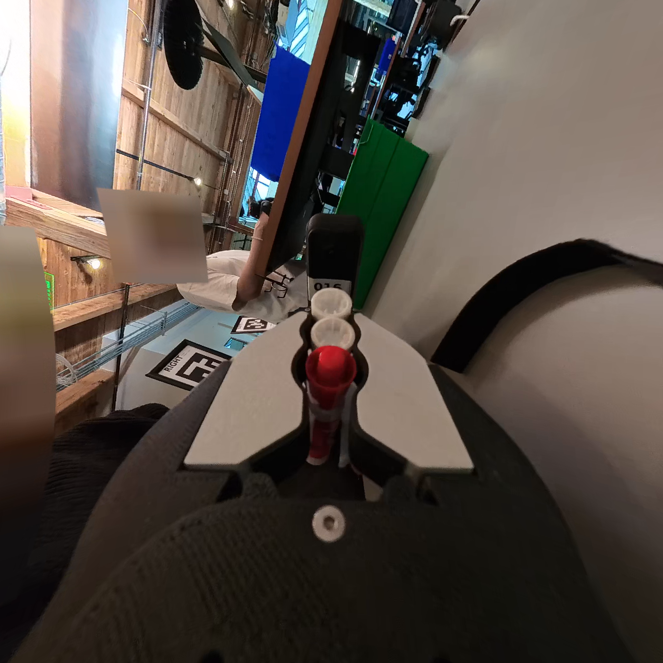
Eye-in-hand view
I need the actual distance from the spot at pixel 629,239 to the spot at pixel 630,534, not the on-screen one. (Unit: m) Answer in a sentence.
As the crow flies, the spot at pixel 629,239 to the spot at pixel 630,534 is 0.098 m.
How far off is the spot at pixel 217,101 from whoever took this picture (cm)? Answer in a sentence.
From the lens, the spot at pixel 217,101 is about 485.2 cm away.
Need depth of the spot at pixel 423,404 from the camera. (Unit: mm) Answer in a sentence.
The spot at pixel 423,404 lies at roughly 81 mm from the camera.
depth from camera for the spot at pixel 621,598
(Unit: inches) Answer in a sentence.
From where the picture was taken, the spot at pixel 621,598 is about 2.9 in away.
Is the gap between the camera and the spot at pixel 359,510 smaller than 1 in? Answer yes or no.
No
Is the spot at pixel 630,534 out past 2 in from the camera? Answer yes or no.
Yes
